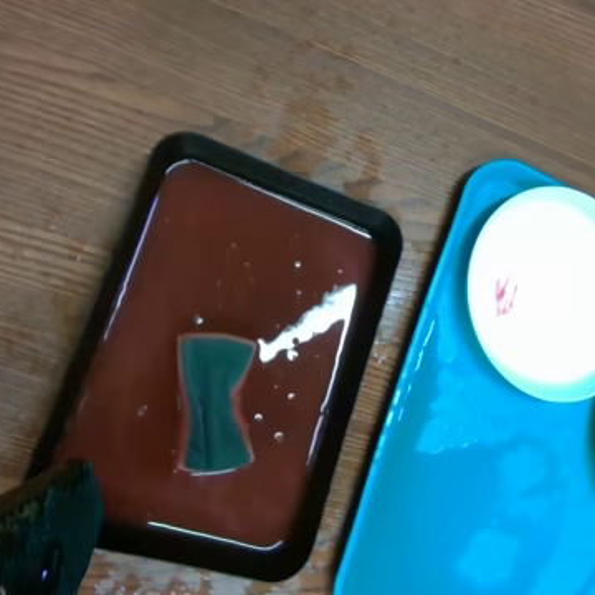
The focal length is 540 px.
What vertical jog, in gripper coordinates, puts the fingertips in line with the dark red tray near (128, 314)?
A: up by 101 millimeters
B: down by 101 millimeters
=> B
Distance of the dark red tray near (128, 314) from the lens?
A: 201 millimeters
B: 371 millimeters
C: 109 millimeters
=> B
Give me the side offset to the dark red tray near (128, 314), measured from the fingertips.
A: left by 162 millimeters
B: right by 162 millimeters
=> A
